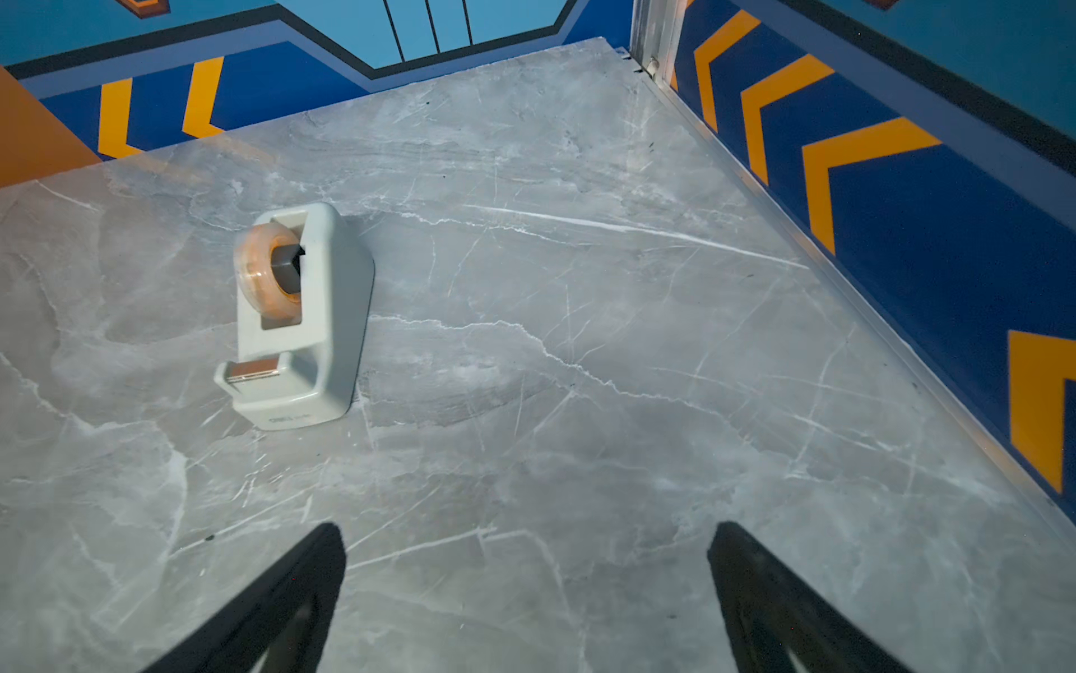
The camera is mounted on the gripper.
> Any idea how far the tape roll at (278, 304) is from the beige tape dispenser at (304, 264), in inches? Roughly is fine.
~1 in
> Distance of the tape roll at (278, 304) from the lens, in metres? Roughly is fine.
~0.20 m
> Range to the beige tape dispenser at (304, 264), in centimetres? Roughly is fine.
~20 cm
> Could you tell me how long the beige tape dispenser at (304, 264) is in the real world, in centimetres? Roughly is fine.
~12 cm
